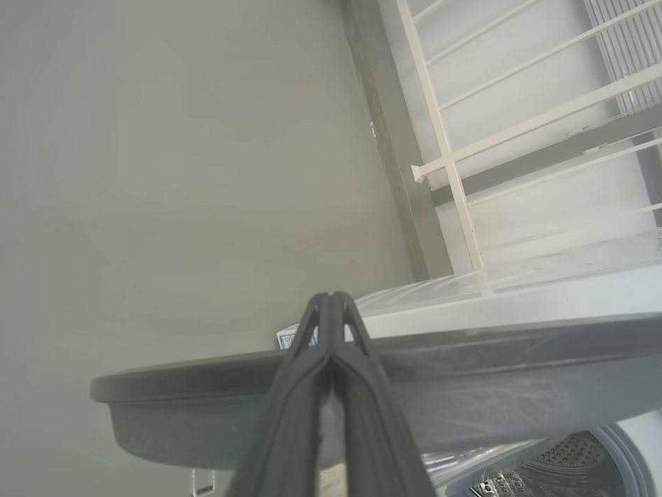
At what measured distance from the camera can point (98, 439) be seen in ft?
1.56

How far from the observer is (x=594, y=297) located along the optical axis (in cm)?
38.4

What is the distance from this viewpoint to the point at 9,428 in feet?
1.36

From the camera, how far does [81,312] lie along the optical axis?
1.649ft

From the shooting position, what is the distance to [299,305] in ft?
2.64

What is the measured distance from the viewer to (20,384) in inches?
17.10

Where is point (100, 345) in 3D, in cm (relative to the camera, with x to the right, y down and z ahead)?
(-33.8, 14.3, 51.0)

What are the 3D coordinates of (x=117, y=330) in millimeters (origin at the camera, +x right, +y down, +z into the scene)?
(-325, 126, 532)

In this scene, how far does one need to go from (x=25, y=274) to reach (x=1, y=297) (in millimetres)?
39

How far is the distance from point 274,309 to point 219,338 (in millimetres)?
138

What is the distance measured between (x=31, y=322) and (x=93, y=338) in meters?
0.08

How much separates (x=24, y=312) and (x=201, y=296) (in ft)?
0.83

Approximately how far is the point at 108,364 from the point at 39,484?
0.518 ft

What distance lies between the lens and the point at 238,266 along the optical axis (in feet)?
2.35

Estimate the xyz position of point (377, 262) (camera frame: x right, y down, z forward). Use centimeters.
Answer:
(14.5, 4.5, 106.8)

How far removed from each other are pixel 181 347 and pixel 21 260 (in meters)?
0.26

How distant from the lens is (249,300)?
0.72 metres

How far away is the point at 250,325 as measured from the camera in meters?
0.70
